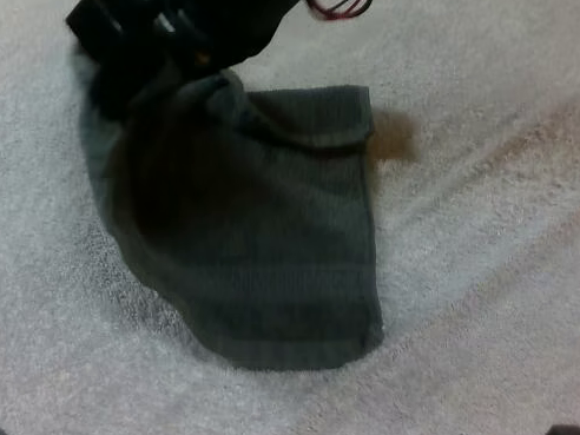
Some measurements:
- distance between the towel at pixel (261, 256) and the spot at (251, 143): 8.3 centimeters
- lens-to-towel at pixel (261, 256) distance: 43.8 centimeters
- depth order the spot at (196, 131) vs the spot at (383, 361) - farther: the spot at (196, 131)
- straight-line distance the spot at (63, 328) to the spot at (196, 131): 15.0 centimeters
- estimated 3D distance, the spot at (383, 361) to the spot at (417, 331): 2.7 centimeters
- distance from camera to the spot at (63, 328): 42.5 centimeters
